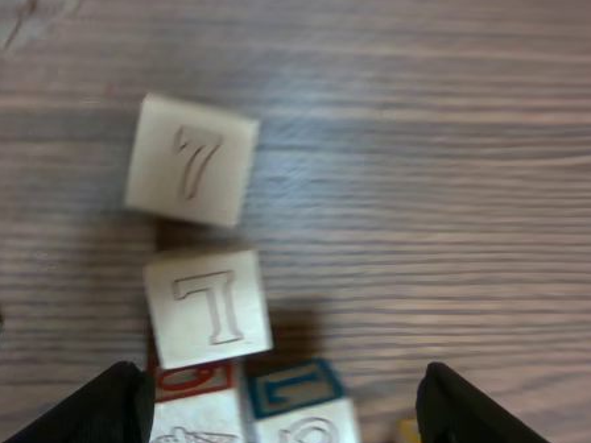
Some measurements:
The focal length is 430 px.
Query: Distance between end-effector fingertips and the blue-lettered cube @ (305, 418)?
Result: 3.8 cm.
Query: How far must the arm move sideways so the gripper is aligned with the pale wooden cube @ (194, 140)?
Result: Left 1.9 cm.
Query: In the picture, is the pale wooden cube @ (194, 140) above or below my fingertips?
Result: Above.
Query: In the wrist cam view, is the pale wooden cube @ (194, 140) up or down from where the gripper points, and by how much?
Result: Up 4.5 cm.
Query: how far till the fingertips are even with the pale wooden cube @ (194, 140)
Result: 4.0 cm.
